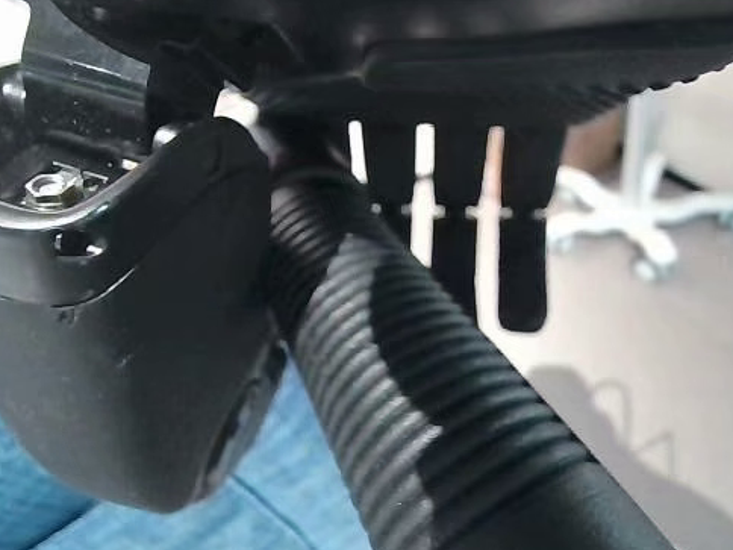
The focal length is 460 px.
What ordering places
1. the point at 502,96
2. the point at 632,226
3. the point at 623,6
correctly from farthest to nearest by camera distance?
the point at 632,226, the point at 502,96, the point at 623,6

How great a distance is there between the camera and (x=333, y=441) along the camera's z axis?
0.064m

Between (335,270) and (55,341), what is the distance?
0.122 ft

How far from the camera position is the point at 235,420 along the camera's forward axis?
0.265 ft

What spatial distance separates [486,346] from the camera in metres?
0.064

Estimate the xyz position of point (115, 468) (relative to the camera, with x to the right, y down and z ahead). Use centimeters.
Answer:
(-3.7, 2.9, 7.1)

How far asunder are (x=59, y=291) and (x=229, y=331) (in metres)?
0.023

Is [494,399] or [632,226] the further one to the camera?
[632,226]

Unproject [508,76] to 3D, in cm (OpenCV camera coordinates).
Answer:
(1.8, -2.6, 5.8)

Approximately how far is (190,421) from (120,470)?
0.012 metres

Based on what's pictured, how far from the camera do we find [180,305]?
6.4 cm

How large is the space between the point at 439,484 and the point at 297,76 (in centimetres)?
5.5

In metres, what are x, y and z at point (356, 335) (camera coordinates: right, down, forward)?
(-0.001, 0.009, 0.066)

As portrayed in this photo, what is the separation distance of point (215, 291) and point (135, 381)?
0.015m

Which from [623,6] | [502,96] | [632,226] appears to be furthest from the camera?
[632,226]

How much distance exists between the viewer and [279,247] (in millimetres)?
76

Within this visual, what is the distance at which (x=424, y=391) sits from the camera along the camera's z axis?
0.058 meters

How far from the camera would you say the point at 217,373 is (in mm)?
74

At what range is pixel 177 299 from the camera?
0.208ft

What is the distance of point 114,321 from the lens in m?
0.059

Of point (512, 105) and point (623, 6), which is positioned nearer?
point (623, 6)

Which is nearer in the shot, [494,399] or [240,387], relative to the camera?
[494,399]

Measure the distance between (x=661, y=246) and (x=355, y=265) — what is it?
40.05 inches
